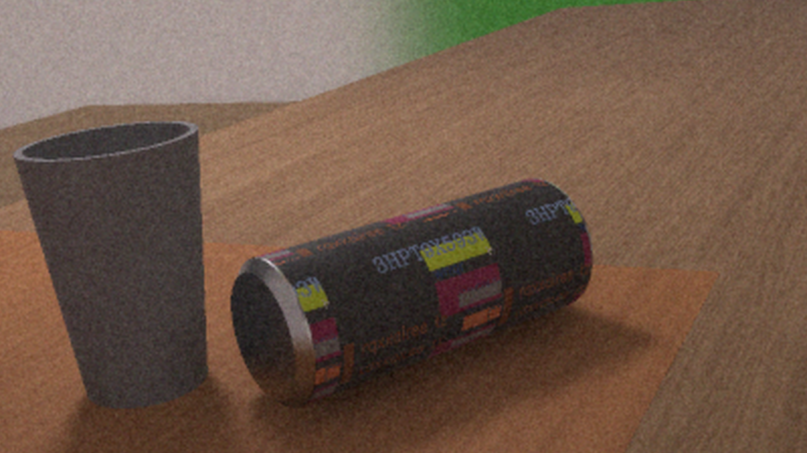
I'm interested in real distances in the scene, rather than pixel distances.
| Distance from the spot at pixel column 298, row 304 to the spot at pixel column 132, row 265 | 62mm |
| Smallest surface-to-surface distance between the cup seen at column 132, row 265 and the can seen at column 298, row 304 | 14mm |
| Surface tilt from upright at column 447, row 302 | 3° |
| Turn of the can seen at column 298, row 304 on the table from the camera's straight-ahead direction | 56° |
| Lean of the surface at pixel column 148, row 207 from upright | 6° |
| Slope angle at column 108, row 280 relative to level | 84° |
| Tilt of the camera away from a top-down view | 74° |
